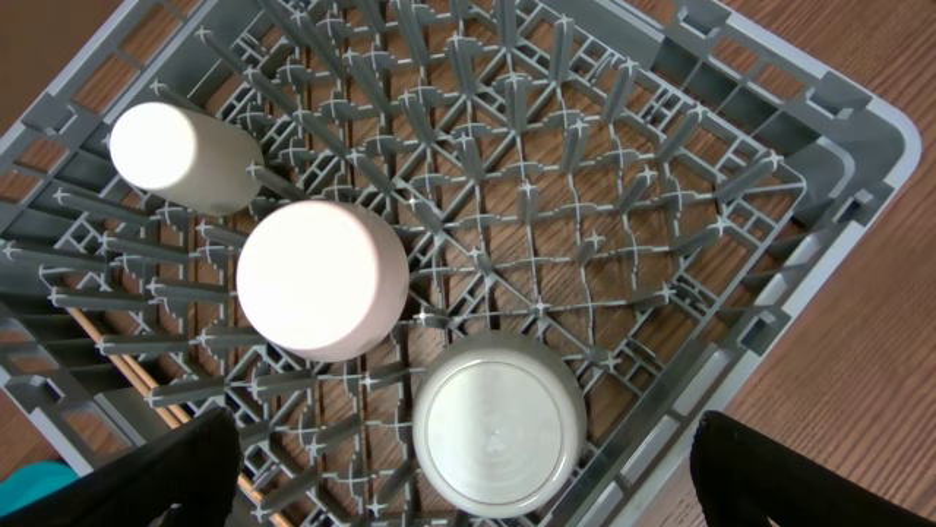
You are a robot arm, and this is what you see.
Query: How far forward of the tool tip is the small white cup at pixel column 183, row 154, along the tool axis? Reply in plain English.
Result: Roughly 9.1 inches.
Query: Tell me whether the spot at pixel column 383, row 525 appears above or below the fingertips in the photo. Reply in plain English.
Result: The spot at pixel column 383, row 525 appears below the fingertips in the photo.
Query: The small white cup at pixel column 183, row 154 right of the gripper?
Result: No.
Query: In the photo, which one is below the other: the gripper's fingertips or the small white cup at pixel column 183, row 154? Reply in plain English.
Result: In the photo, the gripper's fingertips are below the small white cup at pixel column 183, row 154.
